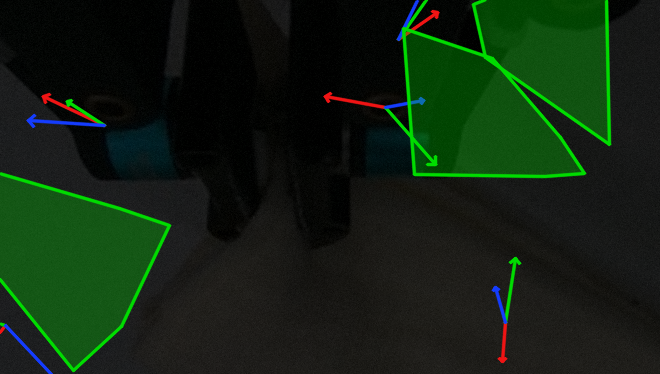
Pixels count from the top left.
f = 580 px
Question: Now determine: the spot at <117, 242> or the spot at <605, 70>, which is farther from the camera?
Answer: the spot at <117, 242>

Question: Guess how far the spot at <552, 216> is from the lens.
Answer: about 19.4cm

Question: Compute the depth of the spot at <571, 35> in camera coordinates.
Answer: about 15.9cm

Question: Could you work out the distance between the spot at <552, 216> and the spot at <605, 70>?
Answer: about 5.3cm

